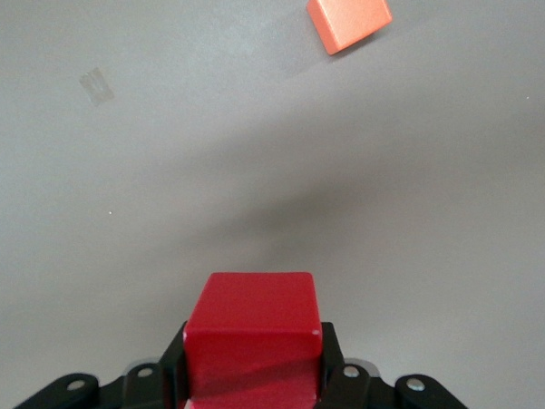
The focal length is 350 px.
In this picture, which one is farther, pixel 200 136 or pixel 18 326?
pixel 18 326

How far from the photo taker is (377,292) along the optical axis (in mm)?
416

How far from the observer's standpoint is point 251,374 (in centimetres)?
12.6

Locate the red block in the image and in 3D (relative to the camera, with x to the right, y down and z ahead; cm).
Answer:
[249, 322], at (-0.8, 4.2, 12.6)

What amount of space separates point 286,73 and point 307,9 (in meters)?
0.058

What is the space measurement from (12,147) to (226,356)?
352mm

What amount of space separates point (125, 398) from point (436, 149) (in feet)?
1.180

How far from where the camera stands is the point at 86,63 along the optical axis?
0.332m

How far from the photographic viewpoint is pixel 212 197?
37.5 centimetres

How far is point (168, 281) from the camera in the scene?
403 mm

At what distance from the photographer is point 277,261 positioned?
1.312 feet

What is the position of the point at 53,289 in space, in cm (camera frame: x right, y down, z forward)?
(-25.1, 9.7, 40.3)

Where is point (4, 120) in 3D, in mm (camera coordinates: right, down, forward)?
(-260, -82, 345)

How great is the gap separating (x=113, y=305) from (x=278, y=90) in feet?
1.004

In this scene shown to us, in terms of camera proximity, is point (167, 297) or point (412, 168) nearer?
point (412, 168)

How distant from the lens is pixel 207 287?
0.151 meters

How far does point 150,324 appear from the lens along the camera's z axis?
42.0 centimetres

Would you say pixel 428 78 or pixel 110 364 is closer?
pixel 428 78
